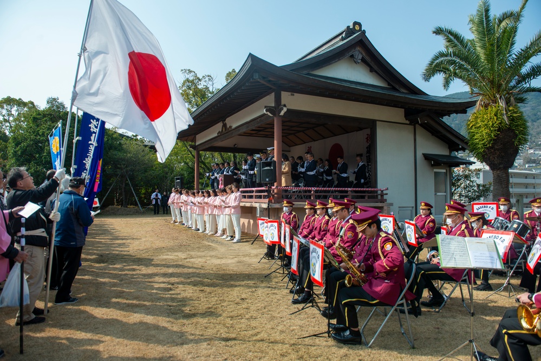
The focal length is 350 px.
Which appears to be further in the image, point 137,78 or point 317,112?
point 317,112

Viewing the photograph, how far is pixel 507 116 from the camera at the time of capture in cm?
1277

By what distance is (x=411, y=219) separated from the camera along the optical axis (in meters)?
14.5

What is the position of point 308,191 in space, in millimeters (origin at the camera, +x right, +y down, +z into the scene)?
(1297, 389, 11852)

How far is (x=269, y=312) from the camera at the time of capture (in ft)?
16.3

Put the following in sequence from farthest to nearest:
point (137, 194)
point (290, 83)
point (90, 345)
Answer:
1. point (137, 194)
2. point (290, 83)
3. point (90, 345)

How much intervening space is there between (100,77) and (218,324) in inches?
146

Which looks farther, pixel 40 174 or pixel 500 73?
pixel 40 174

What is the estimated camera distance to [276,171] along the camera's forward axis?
11500 mm

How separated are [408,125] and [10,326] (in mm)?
14220

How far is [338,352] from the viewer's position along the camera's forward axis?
3744 millimetres

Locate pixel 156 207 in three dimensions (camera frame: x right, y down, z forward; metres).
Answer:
(-9.18, 2.13, 27.83)

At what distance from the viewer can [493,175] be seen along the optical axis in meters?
13.7

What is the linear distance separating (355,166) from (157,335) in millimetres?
13916

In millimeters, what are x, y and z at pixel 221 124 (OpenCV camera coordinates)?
(-2308, -2641, 16406)

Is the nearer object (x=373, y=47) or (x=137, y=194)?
(x=373, y=47)

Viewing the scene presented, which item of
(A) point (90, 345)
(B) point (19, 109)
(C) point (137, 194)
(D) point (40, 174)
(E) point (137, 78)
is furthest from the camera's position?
(B) point (19, 109)

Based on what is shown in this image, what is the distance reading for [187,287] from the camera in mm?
6219

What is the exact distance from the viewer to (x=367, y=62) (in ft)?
47.1

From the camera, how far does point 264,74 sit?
979 cm

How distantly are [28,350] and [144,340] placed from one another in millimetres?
1182

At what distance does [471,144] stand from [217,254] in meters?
10.7

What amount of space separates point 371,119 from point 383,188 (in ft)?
8.91
